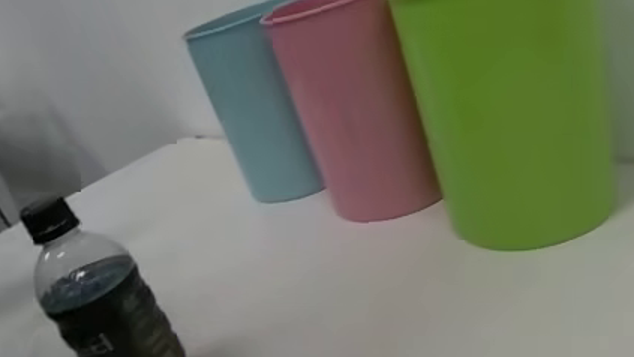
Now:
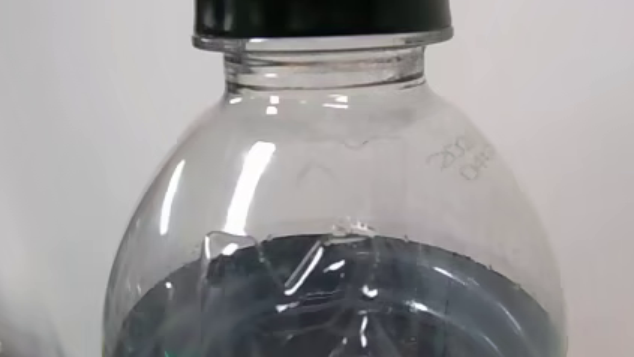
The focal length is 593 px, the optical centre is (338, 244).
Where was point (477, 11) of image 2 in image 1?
out of view
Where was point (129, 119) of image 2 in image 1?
out of view
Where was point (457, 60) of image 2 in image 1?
out of view
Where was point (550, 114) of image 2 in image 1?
out of view
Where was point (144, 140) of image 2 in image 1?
out of view
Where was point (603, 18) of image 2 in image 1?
out of view
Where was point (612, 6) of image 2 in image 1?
out of view
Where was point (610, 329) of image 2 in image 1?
out of view
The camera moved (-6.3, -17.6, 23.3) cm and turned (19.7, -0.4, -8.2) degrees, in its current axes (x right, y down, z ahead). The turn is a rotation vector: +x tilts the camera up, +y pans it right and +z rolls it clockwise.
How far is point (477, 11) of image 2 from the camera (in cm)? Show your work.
Same point in image 1: out of view, so can't triangulate
Depth by eye ≈ 41.1 cm
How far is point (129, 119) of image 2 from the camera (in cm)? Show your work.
Same point in image 1: out of view, so can't triangulate
Depth by eye ≈ 84.7 cm
